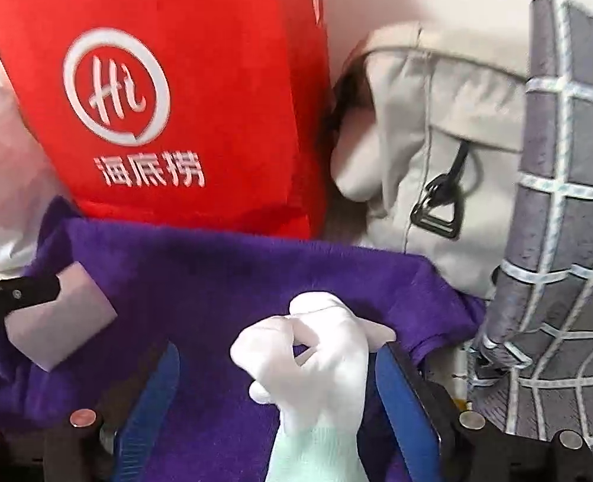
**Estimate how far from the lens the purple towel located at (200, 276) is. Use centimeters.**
The distance between the camera and the purple towel located at (200, 276) comes out to 27.5cm.

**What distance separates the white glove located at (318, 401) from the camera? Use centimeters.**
Relative to the camera, the white glove located at (318, 401) sits at a depth of 15.0cm.

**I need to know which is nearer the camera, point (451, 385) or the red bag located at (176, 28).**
Between point (451, 385) and the red bag located at (176, 28), the lens is nearest to the red bag located at (176, 28).

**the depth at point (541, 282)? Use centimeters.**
The distance between the camera and point (541, 282) comes out to 14.2cm.

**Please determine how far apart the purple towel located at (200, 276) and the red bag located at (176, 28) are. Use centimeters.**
The direct distance between the purple towel located at (200, 276) and the red bag located at (176, 28) works out to 18.1cm.

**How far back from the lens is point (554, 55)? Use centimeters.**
Point (554, 55) has a depth from the camera of 10.7cm.

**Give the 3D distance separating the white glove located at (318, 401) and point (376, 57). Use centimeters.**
Straight-line distance, the white glove located at (318, 401) to point (376, 57): 18.2cm.

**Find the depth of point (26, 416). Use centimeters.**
From the viewpoint of this photo, point (26, 416) is 19.9cm away.

